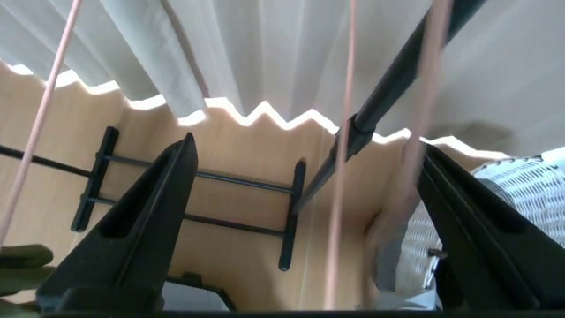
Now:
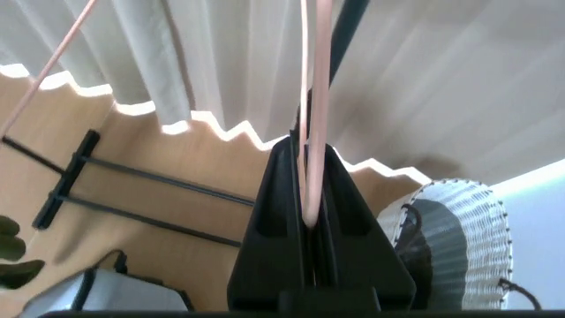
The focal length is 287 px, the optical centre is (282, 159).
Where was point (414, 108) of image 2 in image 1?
[459, 76]
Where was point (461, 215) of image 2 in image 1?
[514, 193]
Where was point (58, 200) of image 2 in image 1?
[90, 202]
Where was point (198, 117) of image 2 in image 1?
[213, 103]
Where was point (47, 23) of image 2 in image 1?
[39, 24]
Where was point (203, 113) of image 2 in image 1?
[218, 100]
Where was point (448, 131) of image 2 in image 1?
[499, 97]
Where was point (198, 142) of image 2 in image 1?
[217, 130]
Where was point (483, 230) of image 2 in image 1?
[542, 210]
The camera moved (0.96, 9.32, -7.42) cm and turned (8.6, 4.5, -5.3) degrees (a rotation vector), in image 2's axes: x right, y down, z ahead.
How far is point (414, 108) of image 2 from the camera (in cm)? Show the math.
Same point in image 1: (459, 76)
Lens distortion: small
Corrected for the turn = (459, 76) rotated by (-8.6, -4.5, 5.3) degrees = (430, 138)
Shift in y = 138 - 108 = 30 px
Pixels from centre = 138 - 159 = -21 px
Depth = (focal length · move down - pixels from centre · move ahead) / shift = (287 · 9.32 - (-21) · (-7.42)) / 30 = (2674.84 - 155.82) / 30 = 2519.02 / 30 = 84.0 cm
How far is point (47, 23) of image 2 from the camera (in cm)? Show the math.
Same point in image 1: (39, 24)
Lens distortion: too large to triangulate
Depth by eye ≈ 86.6 cm
